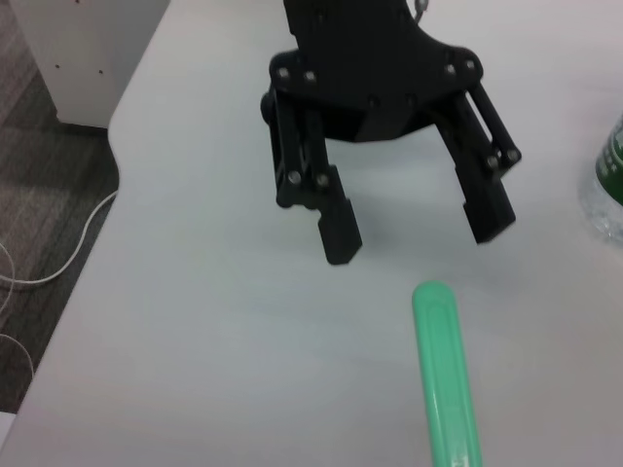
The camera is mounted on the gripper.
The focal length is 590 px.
A string stretched from the white cabinet at (88, 49) to the spot at pixel (50, 376) would measure 106.9 cm.
The spot at pixel (101, 242) sits 31.3 cm from the camera.
In the real scene, the spot at pixel (101, 242) and the spot at pixel (454, 230) are separated by 19.0 cm, point to point.
The white cabinet at (88, 49) is at a depth of 118.5 cm.
Looking through the camera, the spot at pixel (50, 376) is about 26.8 cm away.
The camera depth at the spot at pixel (173, 307) is 29.1 cm.
